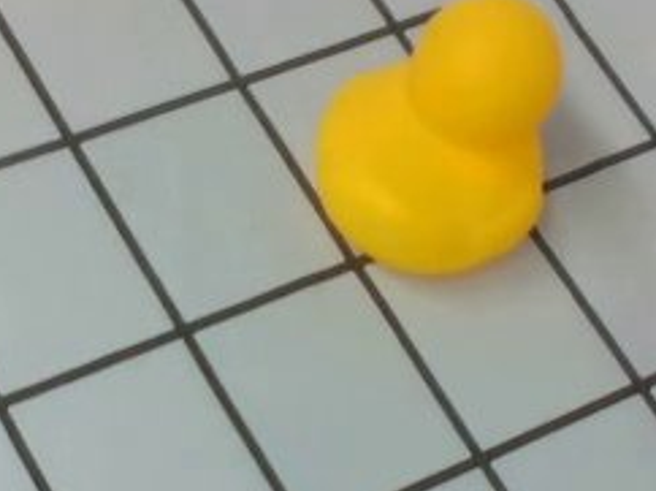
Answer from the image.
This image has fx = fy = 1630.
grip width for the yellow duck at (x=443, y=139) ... 53 millimetres.
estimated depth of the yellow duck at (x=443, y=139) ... 381 millimetres.
